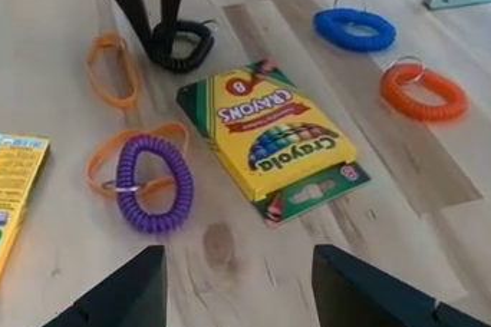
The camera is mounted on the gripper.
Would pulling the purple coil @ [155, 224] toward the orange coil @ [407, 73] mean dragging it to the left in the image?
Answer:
no
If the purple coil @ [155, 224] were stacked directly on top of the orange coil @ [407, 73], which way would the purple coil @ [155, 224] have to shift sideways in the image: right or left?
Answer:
right
